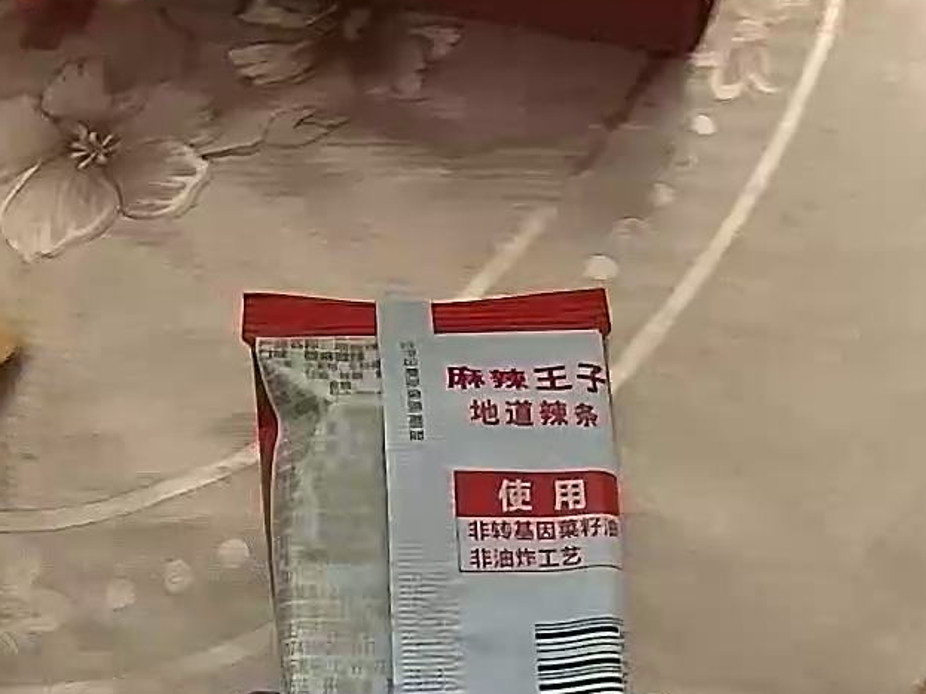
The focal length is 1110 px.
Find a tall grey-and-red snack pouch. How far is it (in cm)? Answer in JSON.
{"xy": [440, 449], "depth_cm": 14.9}
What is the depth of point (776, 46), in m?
0.215
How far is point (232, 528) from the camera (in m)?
0.177
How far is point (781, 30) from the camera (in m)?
0.216
